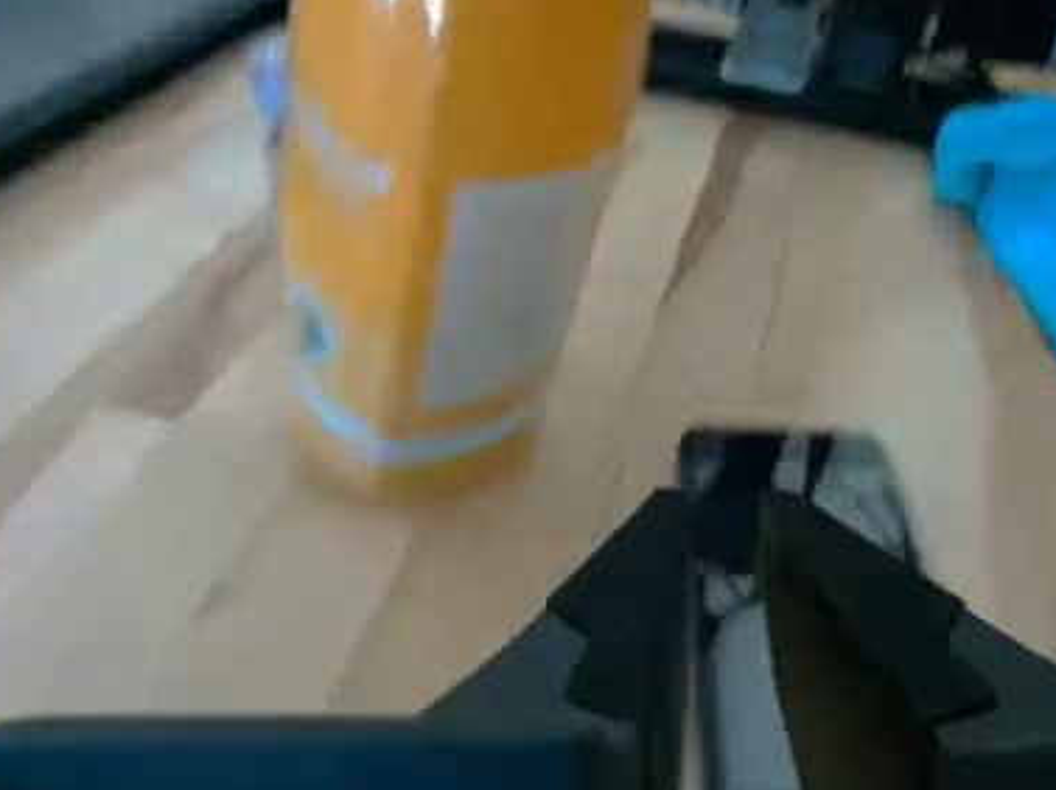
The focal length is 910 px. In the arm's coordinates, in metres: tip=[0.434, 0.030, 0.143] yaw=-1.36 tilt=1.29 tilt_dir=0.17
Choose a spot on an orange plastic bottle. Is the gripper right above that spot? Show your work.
Orange plastic bottle: pixel (460, 152)
Going straight down, the gripper lands: below the image
Error right in the image ~ -0.051 m
Error up in the image ~ 0.115 m
Image right, in the arm's axes = (cos(yaw), sin(yaw)) = (cos(-1.36), sin(-1.36)) = (0.209, -0.978)
Image up, in the arm's axes = (-sin(yaw), cos(yaw)) = (0.978, 0.209)
Move = error right * image right + error up * image up = -0.051 * (0.209, -0.978) + 0.115 * (0.978, 0.209) = (0.102, 0.074) m
Target = tip + move = (0.434, 0.030) + (0.102, 0.074) = (0.536, 0.104) m
Length of the move = sqrt(0.102**2 + 0.074**2) = 0.126 m
Lined up (within 0.02 m)? 0.126 >= 0.02, so no
